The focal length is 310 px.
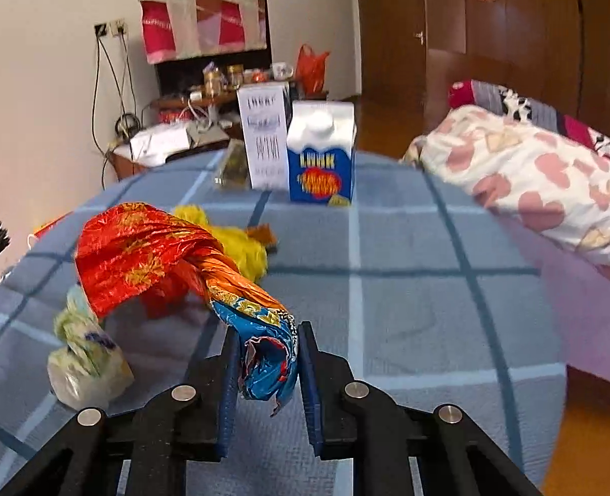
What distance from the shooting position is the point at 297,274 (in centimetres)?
26.6

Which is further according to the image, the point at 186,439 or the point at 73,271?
the point at 73,271

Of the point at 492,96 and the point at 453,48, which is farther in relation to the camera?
the point at 453,48

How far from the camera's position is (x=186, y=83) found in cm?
139.9

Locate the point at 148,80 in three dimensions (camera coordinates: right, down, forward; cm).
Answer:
(-80.0, -90.8, 133.9)

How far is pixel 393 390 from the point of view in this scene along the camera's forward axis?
17.5 centimetres

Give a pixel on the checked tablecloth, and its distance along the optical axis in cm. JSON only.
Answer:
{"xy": [420, 277], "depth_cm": 25.3}

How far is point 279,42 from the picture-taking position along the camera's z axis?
2175 millimetres

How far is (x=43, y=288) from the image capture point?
0.238 metres

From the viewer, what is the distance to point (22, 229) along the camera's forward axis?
3.234ft

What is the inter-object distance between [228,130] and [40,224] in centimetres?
100.5

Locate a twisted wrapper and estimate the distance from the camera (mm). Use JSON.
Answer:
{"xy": [188, 268], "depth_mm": 139}

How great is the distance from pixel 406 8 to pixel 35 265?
4.006m

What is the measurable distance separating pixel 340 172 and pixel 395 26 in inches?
148.93

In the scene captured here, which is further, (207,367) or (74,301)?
(74,301)

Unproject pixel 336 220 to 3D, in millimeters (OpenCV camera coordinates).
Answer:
(34, -29, 329)

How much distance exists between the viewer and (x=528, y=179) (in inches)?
21.90

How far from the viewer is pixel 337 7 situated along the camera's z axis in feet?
9.026

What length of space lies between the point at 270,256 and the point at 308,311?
75mm
